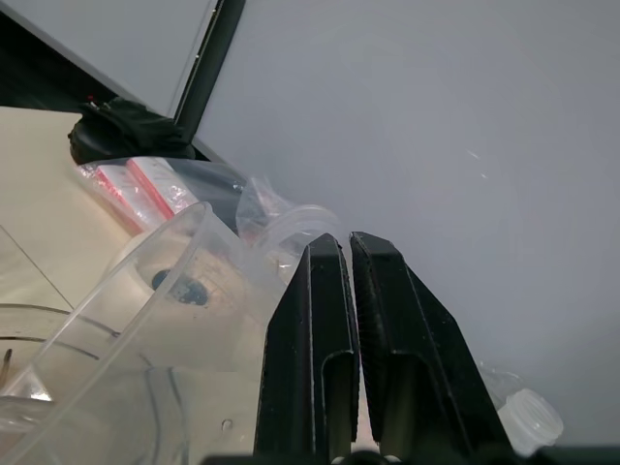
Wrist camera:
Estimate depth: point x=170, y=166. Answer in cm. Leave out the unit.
56.3
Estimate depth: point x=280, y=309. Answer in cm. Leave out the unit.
7.0
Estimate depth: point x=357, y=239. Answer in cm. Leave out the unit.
8.6
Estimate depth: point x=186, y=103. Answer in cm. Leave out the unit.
89.8
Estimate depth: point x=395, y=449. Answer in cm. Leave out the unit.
6.6
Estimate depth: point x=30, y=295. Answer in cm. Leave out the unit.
36.1
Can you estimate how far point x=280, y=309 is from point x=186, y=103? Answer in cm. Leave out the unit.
92.8
